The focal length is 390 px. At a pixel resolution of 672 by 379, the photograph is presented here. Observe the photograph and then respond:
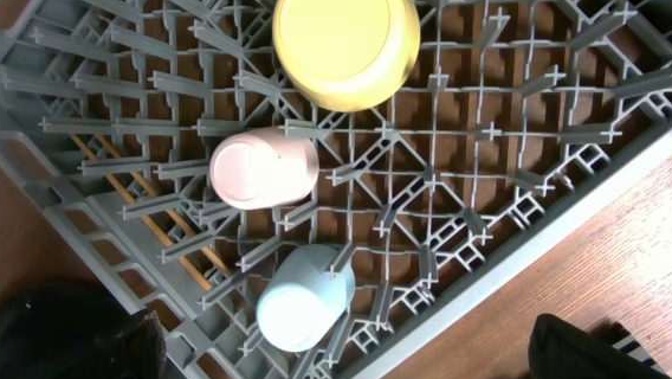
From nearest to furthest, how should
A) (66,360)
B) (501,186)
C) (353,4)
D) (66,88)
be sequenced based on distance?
(66,360)
(353,4)
(501,186)
(66,88)

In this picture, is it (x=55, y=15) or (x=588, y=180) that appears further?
(x=55, y=15)

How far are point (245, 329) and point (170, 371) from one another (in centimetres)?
12.7

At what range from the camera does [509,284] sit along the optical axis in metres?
0.366

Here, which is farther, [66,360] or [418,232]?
[418,232]

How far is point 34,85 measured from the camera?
402mm

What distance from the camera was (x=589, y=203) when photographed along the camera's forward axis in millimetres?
315

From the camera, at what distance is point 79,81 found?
0.416 metres

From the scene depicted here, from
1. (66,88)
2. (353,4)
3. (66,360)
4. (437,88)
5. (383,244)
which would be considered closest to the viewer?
(66,360)

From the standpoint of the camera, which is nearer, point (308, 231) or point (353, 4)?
point (353, 4)

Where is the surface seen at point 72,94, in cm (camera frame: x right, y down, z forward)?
(-28.1, -10.2, 41.4)

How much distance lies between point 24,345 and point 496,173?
615 millimetres

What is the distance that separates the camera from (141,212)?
38.0cm

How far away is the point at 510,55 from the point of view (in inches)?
13.23

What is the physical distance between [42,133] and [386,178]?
1.198 feet

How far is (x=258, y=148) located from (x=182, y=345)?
0.203 meters

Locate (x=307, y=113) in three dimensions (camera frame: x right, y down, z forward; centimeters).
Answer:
(-2.8, -7.4, 37.3)

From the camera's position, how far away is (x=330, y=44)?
0.916ft

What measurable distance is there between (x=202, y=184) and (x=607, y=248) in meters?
0.398

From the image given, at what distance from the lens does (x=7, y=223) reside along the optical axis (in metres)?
0.490

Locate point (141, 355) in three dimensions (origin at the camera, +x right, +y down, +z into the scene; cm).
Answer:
(-4.3, 3.7, 8.6)

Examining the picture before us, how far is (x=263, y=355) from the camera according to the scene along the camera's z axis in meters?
0.411

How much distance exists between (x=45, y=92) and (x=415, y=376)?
48.9cm
